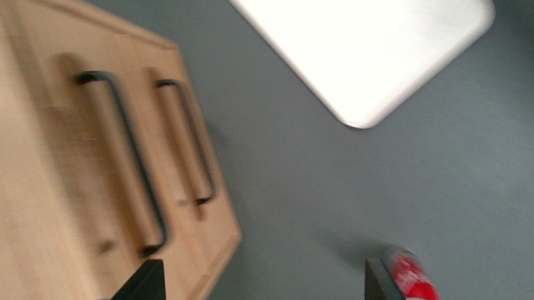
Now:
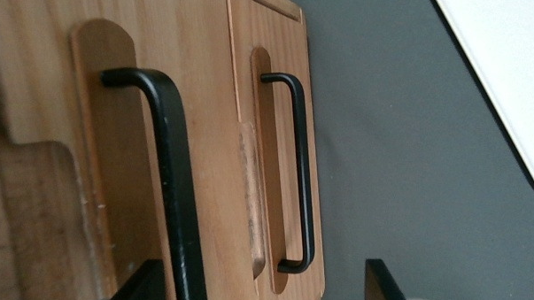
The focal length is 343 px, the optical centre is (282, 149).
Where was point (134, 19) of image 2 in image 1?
[89, 57]
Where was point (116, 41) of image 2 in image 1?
[85, 67]
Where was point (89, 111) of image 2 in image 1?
[82, 99]
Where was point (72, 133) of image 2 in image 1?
[77, 109]
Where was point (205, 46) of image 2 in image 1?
[126, 69]
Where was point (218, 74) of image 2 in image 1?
[136, 85]
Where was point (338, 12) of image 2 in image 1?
[205, 43]
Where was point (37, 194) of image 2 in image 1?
[70, 134]
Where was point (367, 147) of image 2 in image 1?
[245, 127]
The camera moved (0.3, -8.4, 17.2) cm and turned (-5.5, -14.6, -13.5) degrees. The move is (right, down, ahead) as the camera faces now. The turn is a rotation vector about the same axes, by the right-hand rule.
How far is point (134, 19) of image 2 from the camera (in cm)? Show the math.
Same point in image 1: (89, 57)
Lens distortion: small
Corrected for the turn = (89, 57) rotated by (5.5, 14.6, 13.5) degrees = (214, 1)
Shift in x = 214 - 134 = 80 px
Pixels from centre = 214 - 282 = -68 px
Depth = (focal length * move right - pixels from centre * move ahead) / shift = (343 * 0.3 - (-68) * 17.2) / 80 = (102.9 - (-1169.6)) / 80 = 1272.5 / 80 = 15.9 cm
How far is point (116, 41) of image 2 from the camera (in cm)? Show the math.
Same point in image 1: (85, 67)
Lens distortion: small
Corrected for the turn = (85, 67) rotated by (5.5, 14.6, 13.5) degrees = (209, 10)
Shift in x = 209 - 116 = 93 px
Pixels from centre = 209 - 282 = -73 px
Depth = (focal length * move right - pixels from centre * move ahead) / shift = (343 * 0.3 - (-73) * 17.2) / 93 = (102.9 - (-1255.6)) / 93 = 1358.5 / 93 = 14.6 cm
